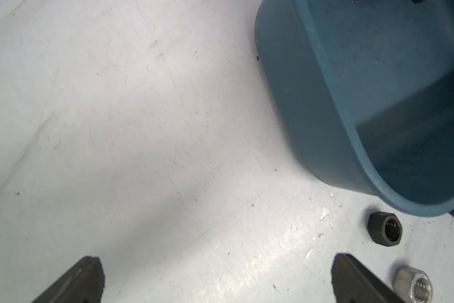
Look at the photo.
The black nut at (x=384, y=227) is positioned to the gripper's right.
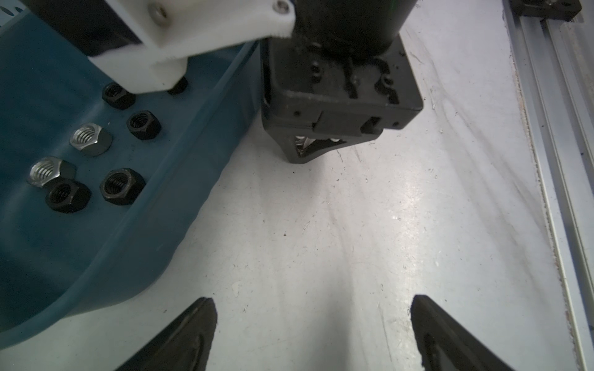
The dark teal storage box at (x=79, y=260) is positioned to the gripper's left.
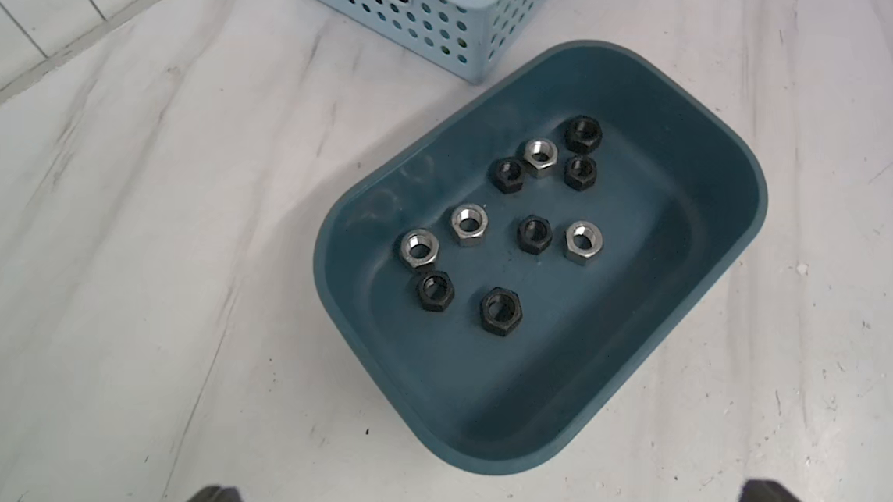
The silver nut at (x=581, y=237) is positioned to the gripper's right.
